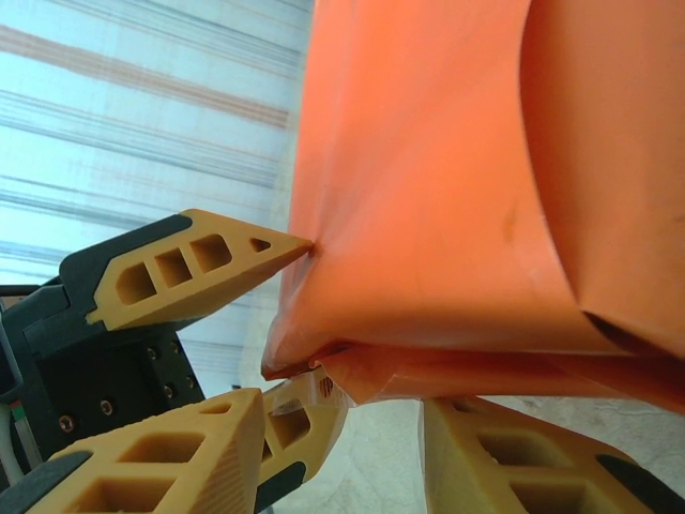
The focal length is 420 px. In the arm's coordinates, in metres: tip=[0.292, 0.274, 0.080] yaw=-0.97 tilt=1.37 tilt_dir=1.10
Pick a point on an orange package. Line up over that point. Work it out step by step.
Orange package: at (488, 187)
Going straight down, the gripper lands at: (577, 429)
Offset right in the picture ≈ 0.060 m (measured parallel to the ground, though from here the point appears left of the landing spot)
Offset up in the picture ≈ 0.013 m
Picture right, in the arm's axes = (cos(yaw), sin(yaw)) = (cos(-0.97), sin(-0.97)) = (0.565, -0.825)
Picture up, in the arm's axes = (-sin(yaw), cos(yaw)) = (0.825, 0.565)
Move = offset right × picture right + offset up × picture up = 0.060 × (0.565, -0.825) + 0.013 × (0.825, 0.565) = (0.045, -0.042) m
Target = tip + move = (0.292, 0.274) + (0.045, -0.042) = (0.337, 0.232) m
Distance to move = √(0.045² + (-0.042)²) = 0.062 m
Lined up already (within 0.02 m)? 0.062 ≥ 0.02, so no
